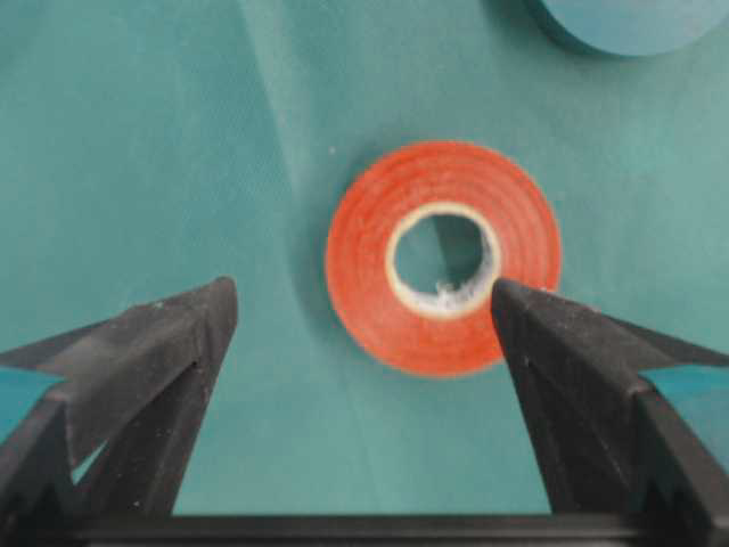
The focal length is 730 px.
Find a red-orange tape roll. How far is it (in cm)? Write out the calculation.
Pixel: (418, 333)
Edges: (364, 347), (512, 163)
Size in the image = sqrt((512 - 364)^2 + (347 - 163)^2) = 236 px
True size: about 7.3 cm
Distance from the camera = focal length * true size / size in the image = 730 * 7.3 / 236 = 22.6 cm
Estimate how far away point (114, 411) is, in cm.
10.5
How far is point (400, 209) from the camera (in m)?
0.223
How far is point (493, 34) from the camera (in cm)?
23.5
